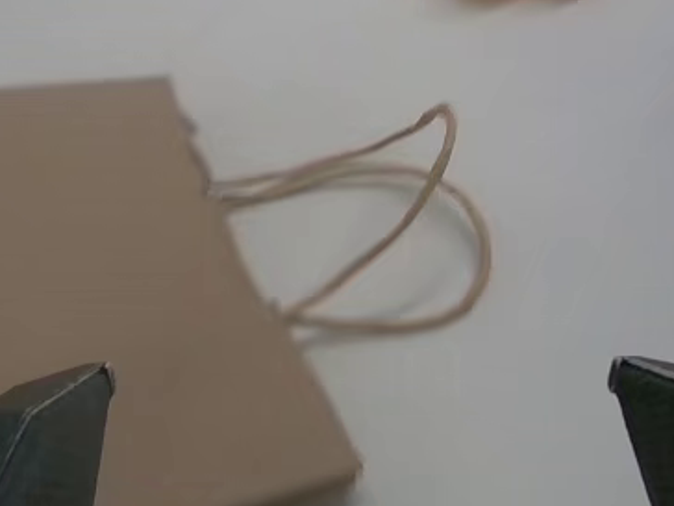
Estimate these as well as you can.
Query: Order the spot at pixel (471, 258) and the spot at pixel (658, 484) by distance to the camera: which is closest?
Result: the spot at pixel (658, 484)
Query: Say which is nearer to the lens: the spot at pixel (36, 395) or the spot at pixel (626, 364).
Result: the spot at pixel (36, 395)
Query: Need to know if the spot at pixel (41, 419) is further from the camera than the spot at pixel (395, 332).
Result: no
Query: What's the z-distance of the spot at pixel (343, 480) from the camera?
Result: 17.2 cm
Query: What is the true 3D distance from the spot at pixel (343, 480) to the spot at pixel (36, 395)?
Result: 10.8 cm
Query: Could you work out the distance between the spot at pixel (658, 484) and the spot at pixel (471, 258)?
Result: 16.4 cm
Query: Please compute the straight-line distance between the spot at pixel (41, 419) and the spot at pixel (395, 332).
Result: 16.6 cm
